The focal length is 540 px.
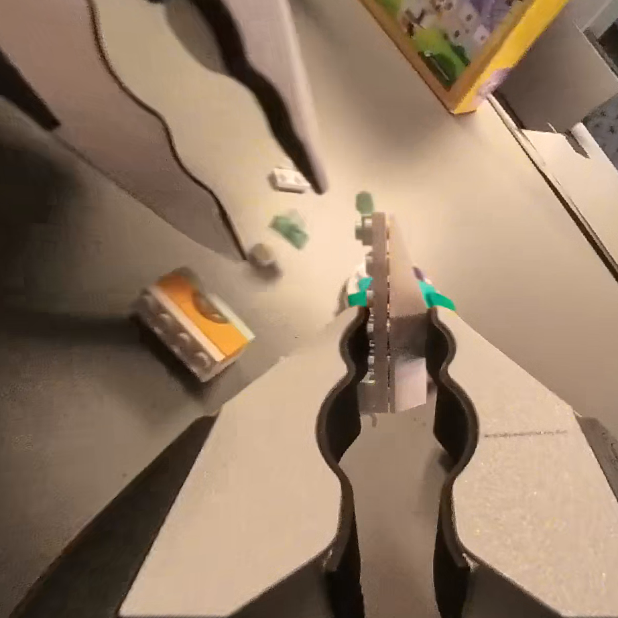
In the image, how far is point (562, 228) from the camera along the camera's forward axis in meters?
0.386

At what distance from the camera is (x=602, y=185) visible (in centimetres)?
48.7

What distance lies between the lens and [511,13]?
345mm

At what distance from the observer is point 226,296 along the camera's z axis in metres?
0.208

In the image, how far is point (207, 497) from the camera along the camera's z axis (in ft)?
0.267

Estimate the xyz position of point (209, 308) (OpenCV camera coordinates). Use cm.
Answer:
(-3.1, 0.1, 18.2)

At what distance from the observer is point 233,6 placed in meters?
0.167

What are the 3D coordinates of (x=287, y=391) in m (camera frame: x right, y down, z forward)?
(-0.004, 0.016, 0.104)

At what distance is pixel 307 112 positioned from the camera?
18.6 centimetres

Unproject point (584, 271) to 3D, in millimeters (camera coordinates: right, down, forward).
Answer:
(199, -27, 366)

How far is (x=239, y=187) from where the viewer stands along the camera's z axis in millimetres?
246

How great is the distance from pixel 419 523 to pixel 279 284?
0.108 m

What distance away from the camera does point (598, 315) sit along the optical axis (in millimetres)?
341
